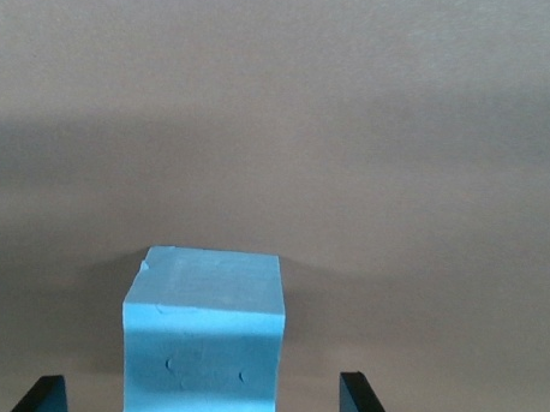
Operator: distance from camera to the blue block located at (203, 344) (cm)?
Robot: 15.4
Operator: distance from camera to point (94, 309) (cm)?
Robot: 22.3
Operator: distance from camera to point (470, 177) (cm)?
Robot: 21.2
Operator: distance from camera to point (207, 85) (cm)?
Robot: 19.5
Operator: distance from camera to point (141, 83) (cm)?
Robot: 19.4
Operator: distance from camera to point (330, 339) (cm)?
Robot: 23.4
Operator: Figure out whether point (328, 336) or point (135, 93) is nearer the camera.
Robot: point (135, 93)
